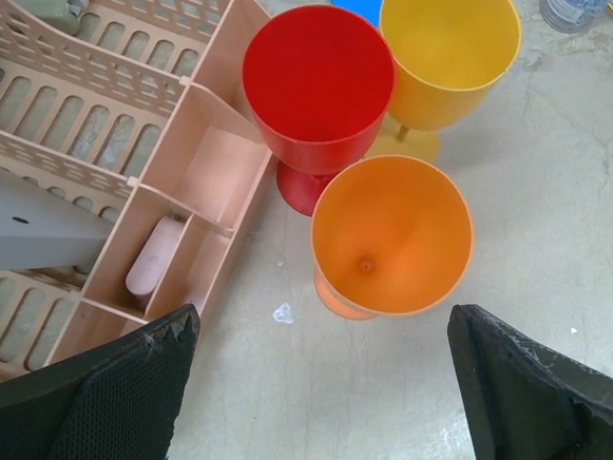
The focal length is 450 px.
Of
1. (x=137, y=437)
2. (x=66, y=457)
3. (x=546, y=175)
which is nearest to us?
(x=66, y=457)

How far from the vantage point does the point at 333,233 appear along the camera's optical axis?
283 millimetres

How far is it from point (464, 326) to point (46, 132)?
400 mm

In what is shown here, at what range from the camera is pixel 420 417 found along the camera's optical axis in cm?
35.8

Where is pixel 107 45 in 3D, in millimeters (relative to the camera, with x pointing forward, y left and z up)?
(432, 179, 166)

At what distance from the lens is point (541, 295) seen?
0.380 metres

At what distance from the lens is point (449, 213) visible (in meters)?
0.242

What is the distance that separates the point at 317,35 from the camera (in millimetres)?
261

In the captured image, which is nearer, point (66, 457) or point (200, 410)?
point (66, 457)

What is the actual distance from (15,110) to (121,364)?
0.400 meters

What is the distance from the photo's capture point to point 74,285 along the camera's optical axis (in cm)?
38.2

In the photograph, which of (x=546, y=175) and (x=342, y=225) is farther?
(x=546, y=175)

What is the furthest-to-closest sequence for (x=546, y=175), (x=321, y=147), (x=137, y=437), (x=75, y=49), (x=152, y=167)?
(x=546, y=175), (x=75, y=49), (x=152, y=167), (x=321, y=147), (x=137, y=437)

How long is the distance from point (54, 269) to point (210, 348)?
14.0 cm

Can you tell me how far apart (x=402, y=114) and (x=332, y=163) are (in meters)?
0.072

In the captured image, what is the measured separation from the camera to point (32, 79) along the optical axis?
1.379 ft

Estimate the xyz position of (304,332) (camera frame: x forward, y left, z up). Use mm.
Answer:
(374, 1, -85)

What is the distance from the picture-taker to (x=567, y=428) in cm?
7.2

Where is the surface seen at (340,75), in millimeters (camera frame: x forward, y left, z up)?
(275, -21, 93)

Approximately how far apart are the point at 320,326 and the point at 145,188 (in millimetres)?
171

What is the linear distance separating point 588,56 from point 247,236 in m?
0.386

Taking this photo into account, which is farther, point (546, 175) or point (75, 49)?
point (546, 175)

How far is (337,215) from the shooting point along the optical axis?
0.885 ft
